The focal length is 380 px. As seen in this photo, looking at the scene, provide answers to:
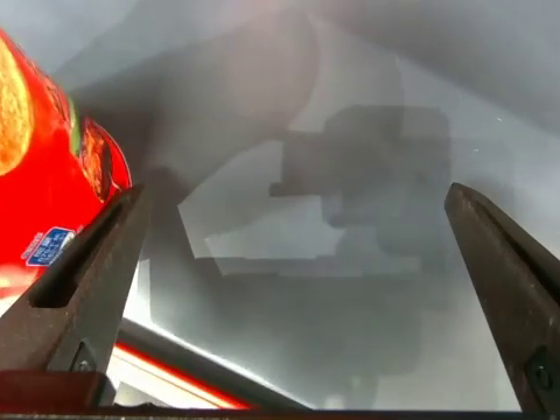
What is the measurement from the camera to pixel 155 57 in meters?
0.151

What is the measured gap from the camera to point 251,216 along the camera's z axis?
0.470ft

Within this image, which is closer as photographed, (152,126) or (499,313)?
(499,313)

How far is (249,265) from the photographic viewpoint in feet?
0.458

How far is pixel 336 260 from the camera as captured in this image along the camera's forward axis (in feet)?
0.471

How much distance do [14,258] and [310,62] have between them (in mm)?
125

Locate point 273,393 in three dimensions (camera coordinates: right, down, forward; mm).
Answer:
(-2, 64, 133)

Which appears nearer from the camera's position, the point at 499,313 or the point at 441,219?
the point at 499,313

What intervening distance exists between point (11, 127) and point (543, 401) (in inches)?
4.70

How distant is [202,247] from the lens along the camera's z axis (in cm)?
13.9

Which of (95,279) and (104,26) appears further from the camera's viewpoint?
(104,26)

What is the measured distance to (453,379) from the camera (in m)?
0.141

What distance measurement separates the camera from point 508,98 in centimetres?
16.5

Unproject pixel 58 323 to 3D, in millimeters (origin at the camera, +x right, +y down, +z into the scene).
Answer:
(-42, 22, 72)

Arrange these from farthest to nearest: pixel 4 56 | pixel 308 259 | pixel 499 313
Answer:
pixel 308 259, pixel 499 313, pixel 4 56

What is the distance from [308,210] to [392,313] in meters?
0.049

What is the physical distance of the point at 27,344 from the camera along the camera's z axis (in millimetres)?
67

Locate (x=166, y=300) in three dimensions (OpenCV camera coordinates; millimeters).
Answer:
(-40, 32, 136)

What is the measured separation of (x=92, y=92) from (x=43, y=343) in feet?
0.358

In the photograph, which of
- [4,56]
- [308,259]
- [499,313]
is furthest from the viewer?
[308,259]

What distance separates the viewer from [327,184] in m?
0.149

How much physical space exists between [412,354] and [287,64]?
0.397ft
